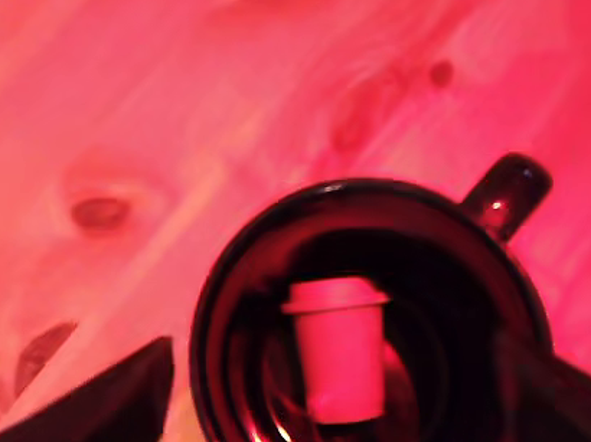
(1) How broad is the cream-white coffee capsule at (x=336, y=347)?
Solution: 2.6 centimetres.
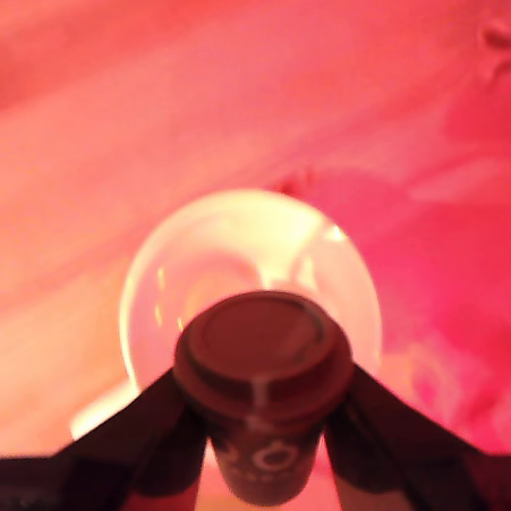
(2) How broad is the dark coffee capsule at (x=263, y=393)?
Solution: 2.9 centimetres.
